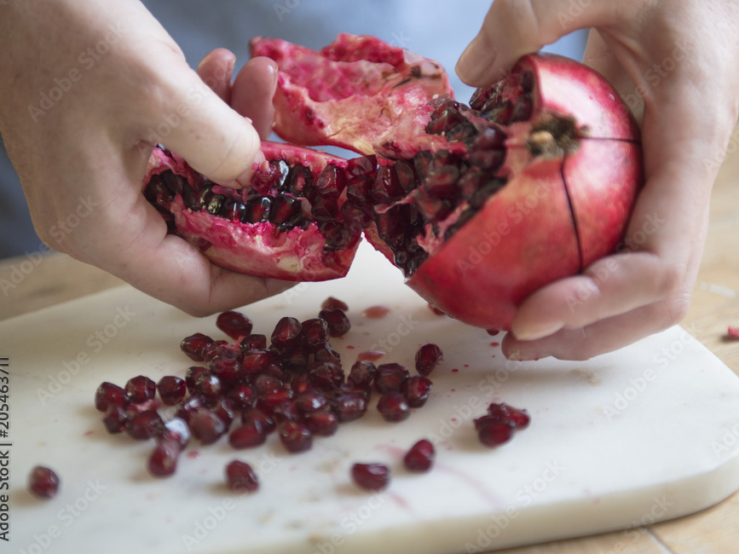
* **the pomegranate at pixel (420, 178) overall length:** 163 millimetres
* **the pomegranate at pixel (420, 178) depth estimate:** 366 millimetres
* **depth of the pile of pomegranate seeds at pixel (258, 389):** 359 millimetres
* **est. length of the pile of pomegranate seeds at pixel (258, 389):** 111 millimetres
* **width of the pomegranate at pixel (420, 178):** 83 millimetres
